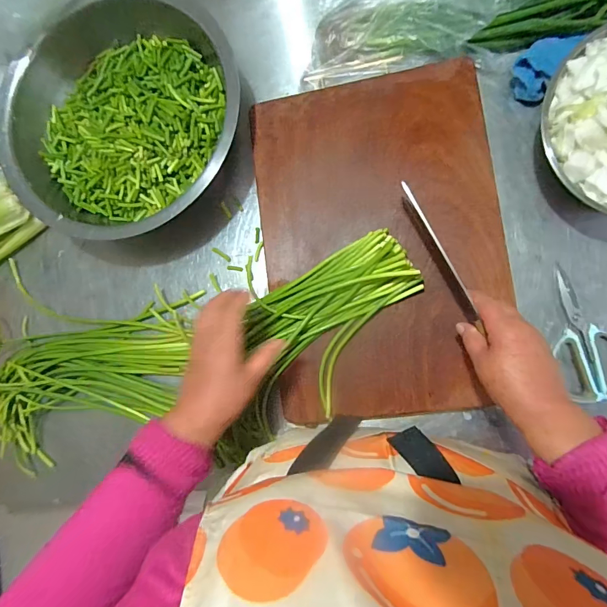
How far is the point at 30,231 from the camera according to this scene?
662mm

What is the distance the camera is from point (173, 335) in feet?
2.014

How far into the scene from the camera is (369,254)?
518mm

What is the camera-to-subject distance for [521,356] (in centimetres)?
38.6

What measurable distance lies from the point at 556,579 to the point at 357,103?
0.554 m

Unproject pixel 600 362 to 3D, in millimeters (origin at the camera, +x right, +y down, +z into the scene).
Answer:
(388, 77, 512)

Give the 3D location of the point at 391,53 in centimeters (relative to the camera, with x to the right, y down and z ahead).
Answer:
(12.4, -35.4, 55.3)

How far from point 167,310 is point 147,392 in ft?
0.432

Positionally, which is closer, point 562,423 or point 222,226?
point 562,423

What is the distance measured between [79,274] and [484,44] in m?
0.707

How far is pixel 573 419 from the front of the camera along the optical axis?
14.09 inches

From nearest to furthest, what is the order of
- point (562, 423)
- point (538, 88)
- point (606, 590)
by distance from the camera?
point (606, 590) → point (562, 423) → point (538, 88)

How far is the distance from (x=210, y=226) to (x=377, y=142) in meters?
0.278

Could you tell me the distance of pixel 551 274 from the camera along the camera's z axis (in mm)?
534

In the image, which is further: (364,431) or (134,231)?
(134,231)

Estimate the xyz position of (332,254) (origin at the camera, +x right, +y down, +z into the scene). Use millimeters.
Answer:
(40, -68, 543)

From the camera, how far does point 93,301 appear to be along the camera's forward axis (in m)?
0.648

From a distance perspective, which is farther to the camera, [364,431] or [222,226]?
[222,226]

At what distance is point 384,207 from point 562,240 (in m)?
0.245

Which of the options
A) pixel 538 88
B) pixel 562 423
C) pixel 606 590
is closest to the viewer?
pixel 606 590

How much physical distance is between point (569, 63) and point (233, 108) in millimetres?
420

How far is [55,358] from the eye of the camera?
24.78 inches

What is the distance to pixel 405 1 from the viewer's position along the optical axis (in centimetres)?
53.9
